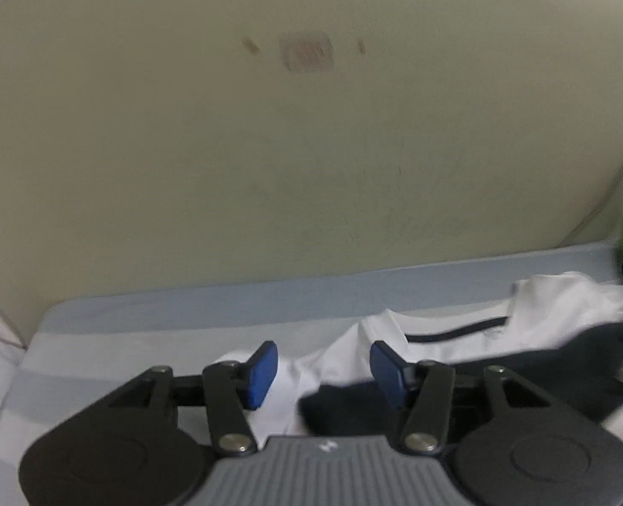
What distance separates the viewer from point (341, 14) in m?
0.141

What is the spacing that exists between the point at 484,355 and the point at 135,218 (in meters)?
0.322

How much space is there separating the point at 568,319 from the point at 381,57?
10.58 inches

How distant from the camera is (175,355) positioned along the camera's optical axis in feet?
0.863

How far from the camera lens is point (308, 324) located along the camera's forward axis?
11.23 inches

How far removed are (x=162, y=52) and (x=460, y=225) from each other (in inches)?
11.94

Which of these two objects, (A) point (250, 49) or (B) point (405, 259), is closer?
(A) point (250, 49)

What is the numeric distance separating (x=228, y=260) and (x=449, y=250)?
23.4cm

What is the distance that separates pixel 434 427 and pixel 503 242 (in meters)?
0.324

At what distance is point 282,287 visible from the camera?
1.073 feet

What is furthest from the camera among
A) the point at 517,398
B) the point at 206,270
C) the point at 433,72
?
the point at 206,270

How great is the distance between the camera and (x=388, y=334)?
0.771 ft

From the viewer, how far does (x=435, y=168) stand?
9.55 inches

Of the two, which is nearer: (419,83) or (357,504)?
(357,504)

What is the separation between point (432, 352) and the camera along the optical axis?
0.709ft

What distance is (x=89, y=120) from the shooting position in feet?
0.607

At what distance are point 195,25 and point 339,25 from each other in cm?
8.8

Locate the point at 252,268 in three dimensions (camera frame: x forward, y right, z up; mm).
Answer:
(320, -61, -15)

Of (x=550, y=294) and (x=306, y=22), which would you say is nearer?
(x=306, y=22)

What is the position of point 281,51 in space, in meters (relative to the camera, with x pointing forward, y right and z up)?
(0.168, -0.020, 0.127)

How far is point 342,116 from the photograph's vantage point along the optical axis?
8.20 inches

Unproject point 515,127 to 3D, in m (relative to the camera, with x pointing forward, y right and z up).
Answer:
(0.200, 0.163, 0.104)

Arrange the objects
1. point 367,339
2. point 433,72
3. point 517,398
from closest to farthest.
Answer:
point 517,398 → point 433,72 → point 367,339
